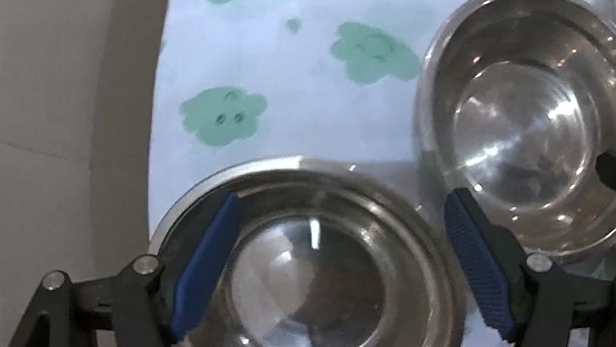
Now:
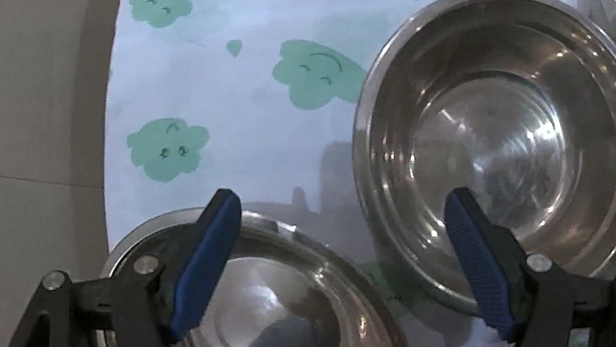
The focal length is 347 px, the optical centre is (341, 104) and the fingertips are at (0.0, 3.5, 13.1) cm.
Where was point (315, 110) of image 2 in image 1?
[369, 84]
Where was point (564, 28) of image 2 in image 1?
[586, 24]
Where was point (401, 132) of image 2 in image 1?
[447, 107]
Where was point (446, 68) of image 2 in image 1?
[483, 55]
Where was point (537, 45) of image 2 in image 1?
[562, 38]
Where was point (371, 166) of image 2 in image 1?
[426, 135]
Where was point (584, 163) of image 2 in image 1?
[602, 142]
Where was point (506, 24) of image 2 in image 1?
[537, 17]
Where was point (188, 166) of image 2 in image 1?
[244, 133]
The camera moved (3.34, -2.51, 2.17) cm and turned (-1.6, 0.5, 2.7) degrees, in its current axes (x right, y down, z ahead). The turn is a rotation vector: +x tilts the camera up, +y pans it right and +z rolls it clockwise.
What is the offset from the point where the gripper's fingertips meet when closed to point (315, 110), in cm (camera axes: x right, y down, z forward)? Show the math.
In image 1: (369, 84)
Lens distortion: small
With the camera's turn undone = (369, 84) rotated by (1.6, -0.5, -2.7) degrees = (365, 73)
Disparity in x = 365 − 315 = 50 px
Pixels from centre = 365 − 341 = 24 px
Depth = (focal length × move right − pixels from centre × move ahead) ÷ disparity = (347 × 3.34 − 24 × 2.17) ÷ 50 = (1158.98 − 52.08) ÷ 50 = 1106.9 ÷ 50 = 22.1 cm
Right of the camera = (x − centre x) × depth ÷ focal length = (315 − 341) × 22.1 ÷ 347 = -1.7 cm
Down from the camera = (y − centre y) × depth ÷ focal length = (110 − 104) × 22.1 ÷ 347 = 0.4 cm
Offset = (right, down, depth) − fingertips = (-1.7, 0.4, 22.1) − (0.0, 3.5, 13.1) = (-1.7, -3.1, 9.0) cm
Would closing now pinch that exact spot? no
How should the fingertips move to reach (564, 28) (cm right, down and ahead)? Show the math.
In image 1: (586, 24)
Lens distortion: too large to triangulate
Estimated depth ≈ 17.2 cm
Right of the camera ≈ 13.2 cm
Down from the camera ≈ -4.5 cm
Offset = (right, down, depth) − fingertips = (13.2, -4.5, 17.2) − (0.0, 3.5, 13.1) = (13.2, -8.0, 4.1) cm
Would closing now pinch that exact spot? no
